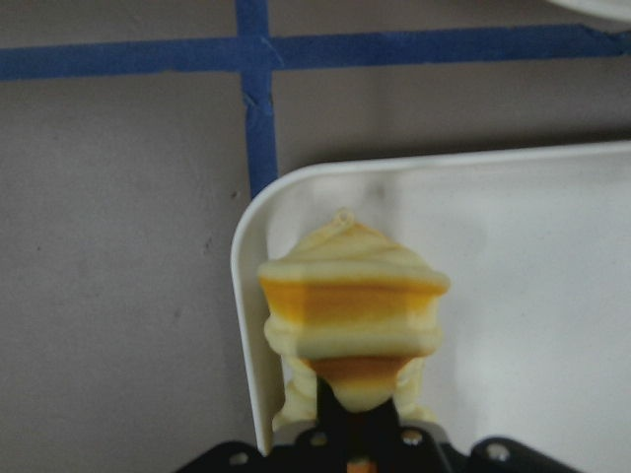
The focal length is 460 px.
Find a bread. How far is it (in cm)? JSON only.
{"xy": [351, 295], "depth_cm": 12.8}
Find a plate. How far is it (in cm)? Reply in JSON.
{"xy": [526, 227], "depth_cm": 15.9}
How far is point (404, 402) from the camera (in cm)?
13.7
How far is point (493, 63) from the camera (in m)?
0.14
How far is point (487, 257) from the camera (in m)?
0.16
